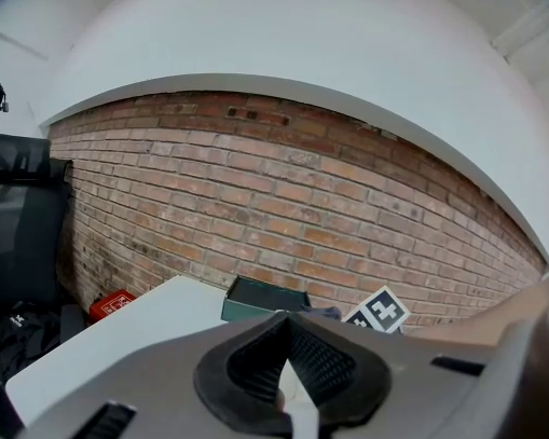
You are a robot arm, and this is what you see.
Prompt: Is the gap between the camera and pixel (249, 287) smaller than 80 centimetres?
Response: yes

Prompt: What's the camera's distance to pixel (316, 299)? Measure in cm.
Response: roughly 52.0 centimetres

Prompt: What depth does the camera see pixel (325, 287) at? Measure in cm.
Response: roughly 51.8 centimetres

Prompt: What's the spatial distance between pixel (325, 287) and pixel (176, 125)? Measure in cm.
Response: roughly 84.3 centimetres

